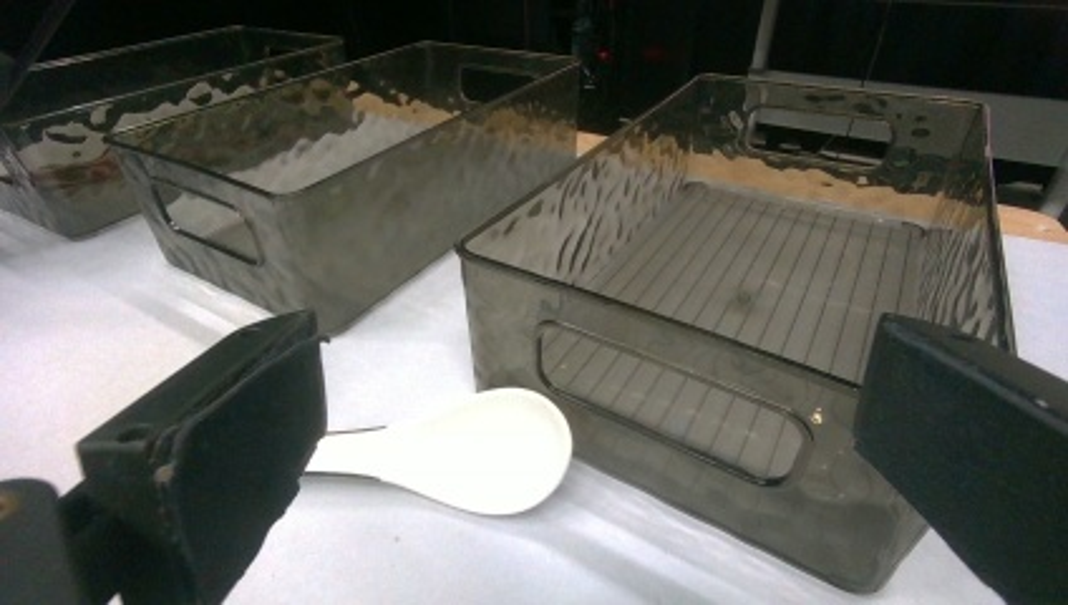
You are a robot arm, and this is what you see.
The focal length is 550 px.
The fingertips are 98 mm off the table.
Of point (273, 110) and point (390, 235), point (273, 110) is higher.
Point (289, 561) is 0 mm above the table.
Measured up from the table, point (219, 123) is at 65 mm.
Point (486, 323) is 51 mm above the table.
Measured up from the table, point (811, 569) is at 0 mm.
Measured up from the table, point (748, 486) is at 27 mm.
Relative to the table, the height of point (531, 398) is 30 mm.
